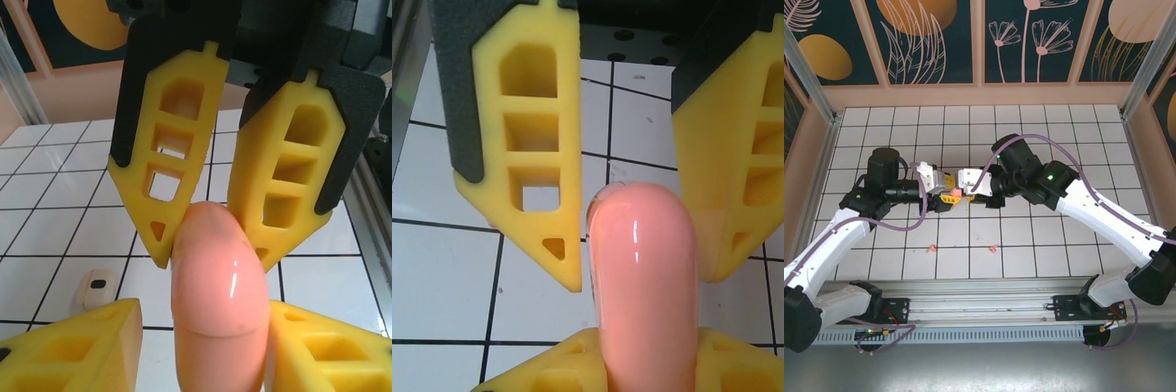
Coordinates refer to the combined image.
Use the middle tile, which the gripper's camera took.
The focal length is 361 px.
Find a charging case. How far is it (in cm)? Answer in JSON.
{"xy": [641, 306], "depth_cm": 6.8}
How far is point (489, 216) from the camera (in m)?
0.076
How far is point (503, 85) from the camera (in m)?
0.071
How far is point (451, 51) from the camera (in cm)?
6.6
